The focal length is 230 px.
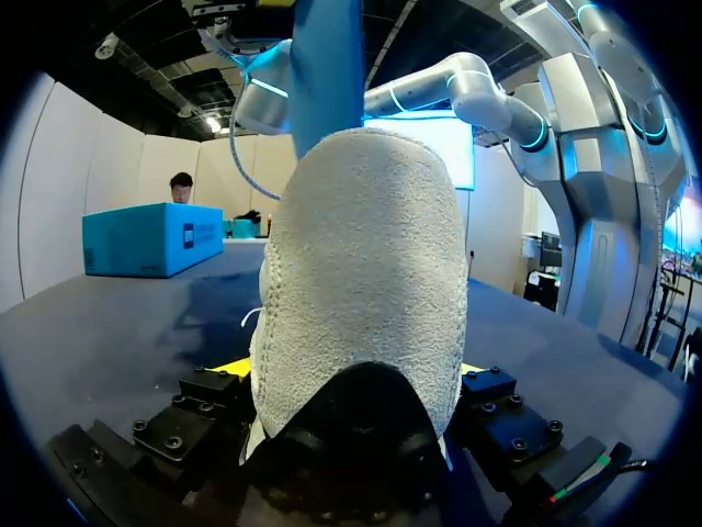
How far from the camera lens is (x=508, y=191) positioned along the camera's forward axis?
2183mm

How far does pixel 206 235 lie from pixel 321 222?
23.97 inches

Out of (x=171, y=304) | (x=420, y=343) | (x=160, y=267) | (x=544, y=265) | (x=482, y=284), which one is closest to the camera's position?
(x=420, y=343)

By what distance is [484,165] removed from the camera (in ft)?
7.00

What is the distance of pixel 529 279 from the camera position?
6.443 ft

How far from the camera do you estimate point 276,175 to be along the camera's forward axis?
2.25 m

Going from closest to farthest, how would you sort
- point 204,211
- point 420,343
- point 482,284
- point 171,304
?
point 420,343 < point 171,304 < point 482,284 < point 204,211

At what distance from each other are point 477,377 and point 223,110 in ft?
19.26

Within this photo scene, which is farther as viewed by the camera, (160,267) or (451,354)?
(160,267)

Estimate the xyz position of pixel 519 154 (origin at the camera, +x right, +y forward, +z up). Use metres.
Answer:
(0.504, 0.486, 0.340)

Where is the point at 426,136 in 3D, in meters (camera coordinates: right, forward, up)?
(0.594, 1.509, 1.019)

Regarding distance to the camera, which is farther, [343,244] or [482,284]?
[482,284]

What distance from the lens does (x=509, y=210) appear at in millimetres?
2225

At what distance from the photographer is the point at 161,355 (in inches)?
5.23

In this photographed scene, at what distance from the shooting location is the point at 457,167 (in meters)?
1.44

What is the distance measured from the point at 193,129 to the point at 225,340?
597.2 cm

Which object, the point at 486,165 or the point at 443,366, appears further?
the point at 486,165

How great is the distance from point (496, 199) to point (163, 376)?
9.578 ft

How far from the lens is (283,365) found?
5.4 cm

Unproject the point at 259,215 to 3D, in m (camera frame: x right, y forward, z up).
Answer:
(-0.802, 1.933, 0.478)

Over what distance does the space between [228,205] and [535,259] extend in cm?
374.7

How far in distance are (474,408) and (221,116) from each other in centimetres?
595.5

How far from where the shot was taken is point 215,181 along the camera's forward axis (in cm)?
226.3
